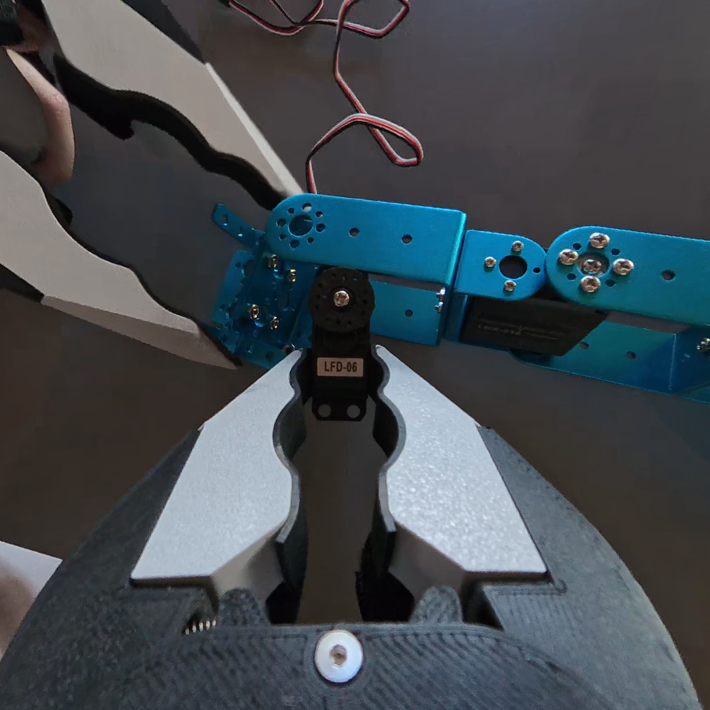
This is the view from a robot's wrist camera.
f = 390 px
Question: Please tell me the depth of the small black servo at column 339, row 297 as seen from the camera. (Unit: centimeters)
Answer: 12.5 cm

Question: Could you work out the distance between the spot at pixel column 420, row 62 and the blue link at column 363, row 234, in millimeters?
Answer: 130 mm

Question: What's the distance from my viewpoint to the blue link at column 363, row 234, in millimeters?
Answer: 127 mm

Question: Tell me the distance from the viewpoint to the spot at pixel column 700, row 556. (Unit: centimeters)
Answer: 16.3 cm

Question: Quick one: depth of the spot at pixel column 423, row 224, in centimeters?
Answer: 12.5 cm

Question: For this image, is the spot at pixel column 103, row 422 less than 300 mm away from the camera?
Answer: yes

